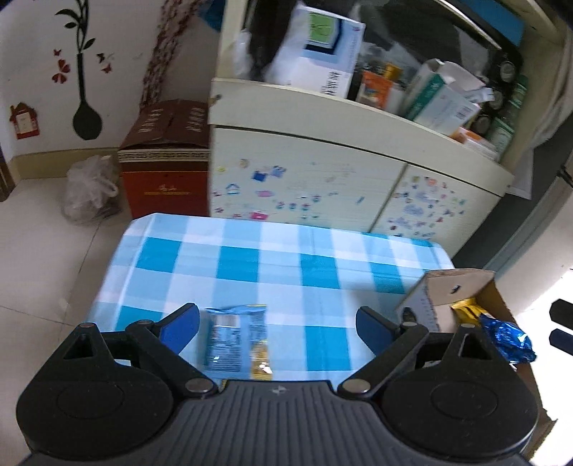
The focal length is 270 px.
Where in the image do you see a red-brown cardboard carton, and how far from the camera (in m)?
(167, 158), 0.491 m

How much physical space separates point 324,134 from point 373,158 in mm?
80

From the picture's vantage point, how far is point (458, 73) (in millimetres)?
218

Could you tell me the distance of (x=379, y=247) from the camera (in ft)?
1.38

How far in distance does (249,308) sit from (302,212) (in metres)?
0.17

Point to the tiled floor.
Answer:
[43,258]

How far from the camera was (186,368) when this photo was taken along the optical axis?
0.222 ft

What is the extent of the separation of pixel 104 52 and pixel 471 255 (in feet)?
3.78

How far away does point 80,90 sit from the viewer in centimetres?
55.9

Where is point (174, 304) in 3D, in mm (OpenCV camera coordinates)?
(-121, 67, 290)

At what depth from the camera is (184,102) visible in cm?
61.7

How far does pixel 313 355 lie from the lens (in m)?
0.28

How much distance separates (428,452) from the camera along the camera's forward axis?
0.03 m

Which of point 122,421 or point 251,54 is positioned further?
point 251,54

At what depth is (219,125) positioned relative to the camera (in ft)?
0.94

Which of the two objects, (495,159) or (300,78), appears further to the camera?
(495,159)

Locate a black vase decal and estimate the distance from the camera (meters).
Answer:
[87, 122], 0.654 meters

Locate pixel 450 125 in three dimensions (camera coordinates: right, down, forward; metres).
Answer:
(0.242, -0.170, 0.289)

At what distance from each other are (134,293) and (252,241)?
17.5 cm

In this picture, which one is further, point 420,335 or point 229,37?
point 229,37
